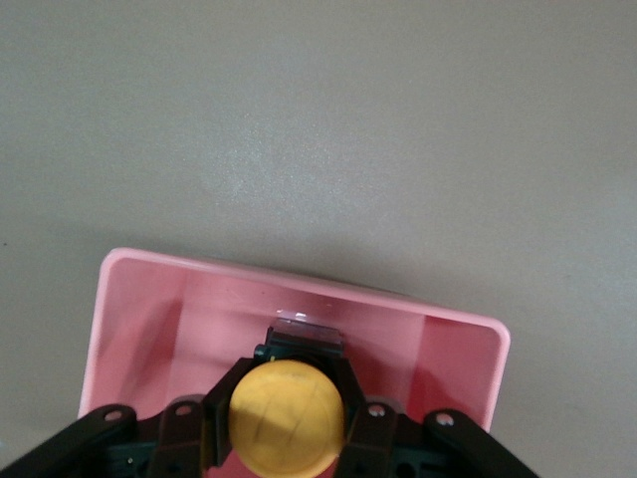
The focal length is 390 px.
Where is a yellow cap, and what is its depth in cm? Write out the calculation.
Position in the image: (286, 428)
Opposite edges: (229, 418), (343, 418)
Span in the image = 343 - 229 = 114 px
Physical span ~ 3.7 cm
Depth = focal length * physical span / span in the image = 390 * 3.7 / 114 = 12.7 cm
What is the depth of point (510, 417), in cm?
20.9
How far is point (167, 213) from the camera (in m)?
0.200
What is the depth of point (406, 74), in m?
0.199
